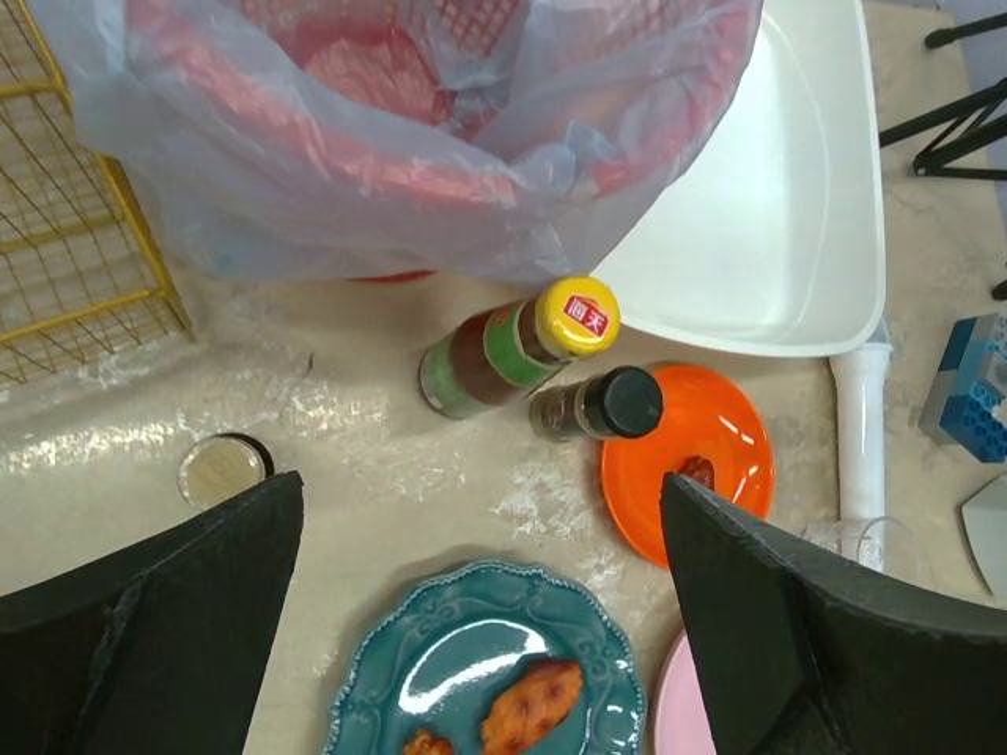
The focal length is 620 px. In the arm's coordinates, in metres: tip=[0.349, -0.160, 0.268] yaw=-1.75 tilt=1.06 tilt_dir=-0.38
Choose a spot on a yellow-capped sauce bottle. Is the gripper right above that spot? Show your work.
Yellow-capped sauce bottle: at (520, 343)
Going straight down, the gripper lands at: (359, 490)
Error right in the picture ≈ 0.046 m
Error up in the picture ≈ 0.061 m
Picture right, in the arm's axes = (cos(yaw), sin(yaw)) = (cos(-1.75), sin(-1.75)) = (-0.178, -0.984)
Picture up, in the arm's axes = (-sin(yaw), cos(yaw)) = (0.984, -0.178)
Move = error right × picture right + error up × picture up = 0.046 × (-0.178, -0.984) + 0.061 × (0.984, -0.178) = (0.052, -0.056) m
New position = tip + move = (0.349, -0.160) + (0.052, -0.056) = (0.401, -0.216) m
Distance to move = √(0.052² + (-0.056)²) = 0.076 m
Lined up (within 0.02 m)? 0.076 ≥ 0.02, so no
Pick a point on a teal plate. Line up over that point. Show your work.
Teal plate: at (486, 677)
Going straight down, the gripper lands at: (359, 490)
Error right in the picture ≈ 0.083 m
Error up in the picture ≈ -0.115 m
Picture right, in the arm's axes = (cos(yaw), sin(yaw)) = (cos(-1.75), sin(-1.75)) = (-0.178, -0.984)
Picture up, in the arm's axes = (-sin(yaw), cos(yaw)) = (0.984, -0.178)
Move = error right × picture right + error up × picture up = 0.083 × (-0.178, -0.984) + (-0.115) × (0.984, -0.178) = (-0.128, -0.061) m
New position = tip + move = (0.349, -0.160) + (-0.128, -0.061) = (0.221, -0.221) m
Distance to move = √((-0.128)² + (-0.061)²) = 0.142 m
Lined up to begin with (within 0.02 m)? 0.142 ≥ 0.02, so no
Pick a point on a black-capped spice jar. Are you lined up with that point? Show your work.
Black-capped spice jar: at (598, 403)
Going straight down, the gripper lands at: (359, 490)
Error right in the picture ≈ 0.115 m
Error up in the picture ≈ 0.047 m
Picture right, in the arm's axes = (cos(yaw), sin(yaw)) = (cos(-1.75), sin(-1.75)) = (-0.178, -0.984)
Picture up, in the arm's axes = (-sin(yaw), cos(yaw)) = (0.984, -0.178)
Move = error right × picture right + error up × picture up = 0.115 × (-0.178, -0.984) + 0.047 × (0.984, -0.178) = (0.026, -0.122) m
New position = tip + move = (0.349, -0.160) + (0.026, -0.122) = (0.375, -0.282) m
Distance to move = √(0.026² + (-0.122)²) = 0.125 m
Lined up (within 0.02 m)? 0.125 ≥ 0.02, so no
